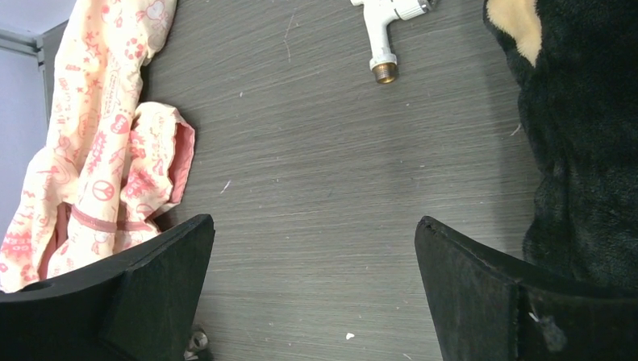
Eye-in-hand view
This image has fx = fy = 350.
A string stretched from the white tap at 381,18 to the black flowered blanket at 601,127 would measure 228 millimeters.
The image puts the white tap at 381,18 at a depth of 343 millimeters.
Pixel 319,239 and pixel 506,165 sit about 209 millimeters from each other.
